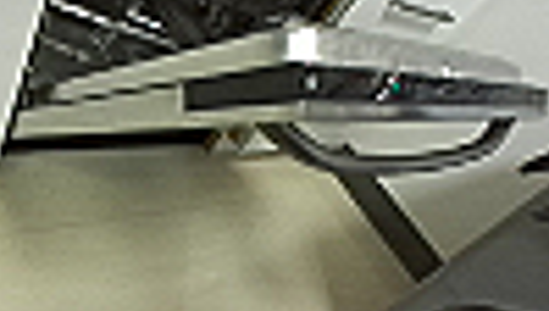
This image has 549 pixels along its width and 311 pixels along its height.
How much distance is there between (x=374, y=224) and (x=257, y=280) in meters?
0.565

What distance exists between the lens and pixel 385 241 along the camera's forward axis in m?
1.596

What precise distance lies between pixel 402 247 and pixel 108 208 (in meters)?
0.911

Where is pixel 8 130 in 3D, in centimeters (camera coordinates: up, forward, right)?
(4.4, 81.6, -45.7)

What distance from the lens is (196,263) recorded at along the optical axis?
1.096 meters

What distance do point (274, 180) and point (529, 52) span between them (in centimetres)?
70.3

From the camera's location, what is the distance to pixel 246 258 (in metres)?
1.202

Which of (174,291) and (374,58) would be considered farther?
(174,291)

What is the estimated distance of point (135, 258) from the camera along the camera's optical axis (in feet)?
3.309

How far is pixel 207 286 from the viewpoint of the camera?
3.515 feet

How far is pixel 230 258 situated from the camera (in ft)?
3.838

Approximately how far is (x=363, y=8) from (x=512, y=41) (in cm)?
49.0

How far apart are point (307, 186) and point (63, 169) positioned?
29.72 inches

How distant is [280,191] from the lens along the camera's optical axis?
1464mm

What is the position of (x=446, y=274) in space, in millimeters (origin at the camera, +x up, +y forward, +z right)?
(-228, 997, 321)

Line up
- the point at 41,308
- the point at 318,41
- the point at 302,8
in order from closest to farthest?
1. the point at 318,41
2. the point at 41,308
3. the point at 302,8

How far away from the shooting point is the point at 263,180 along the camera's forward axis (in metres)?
1.451

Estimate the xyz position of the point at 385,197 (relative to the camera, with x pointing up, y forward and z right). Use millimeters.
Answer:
(-129, 1585, 330)

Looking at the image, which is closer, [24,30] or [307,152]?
[307,152]

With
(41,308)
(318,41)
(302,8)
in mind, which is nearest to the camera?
(318,41)

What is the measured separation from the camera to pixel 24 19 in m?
0.640

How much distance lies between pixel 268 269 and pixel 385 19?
0.623 m
